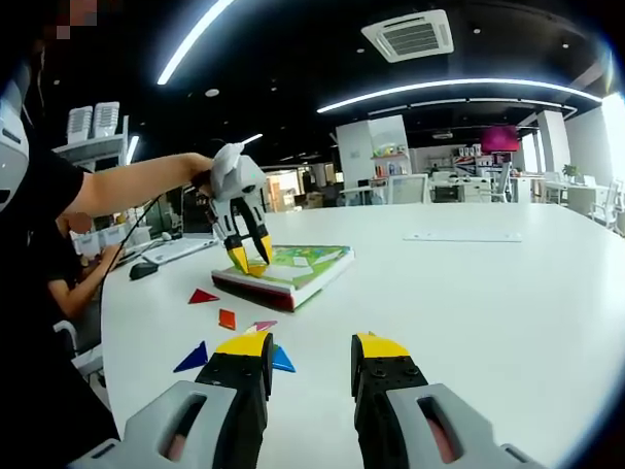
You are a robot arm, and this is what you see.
* **larger camera distance the surface at <304, 327> or the surface at <371, 104>:** The surface at <371, 104>
* **3D distance between the surface at <304, 327> and the surface at <371, 104>:** 5.04 m
* **the surface at <424, 180> camera depth:** 1.99 m
* **the surface at <337, 95> distance from viewpoint:** 3.44 m
* **camera-to-surface at <220, 287> distance:** 0.38 m
* **true distance the surface at <385, 175> to the surface at <220, 287>:** 4.11 m
